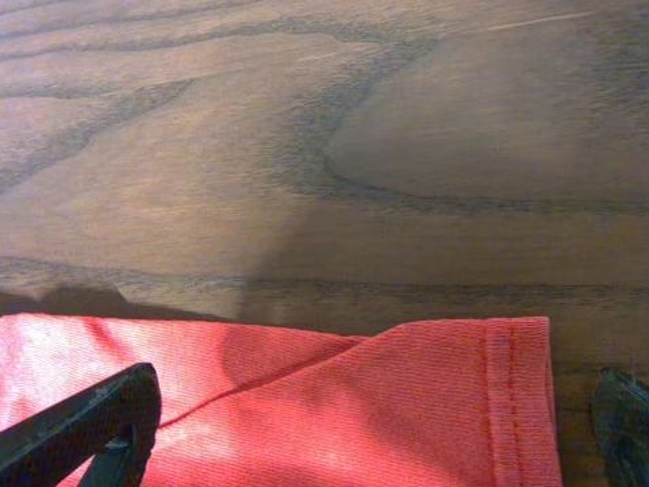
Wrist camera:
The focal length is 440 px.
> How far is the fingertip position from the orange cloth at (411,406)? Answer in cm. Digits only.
1.4
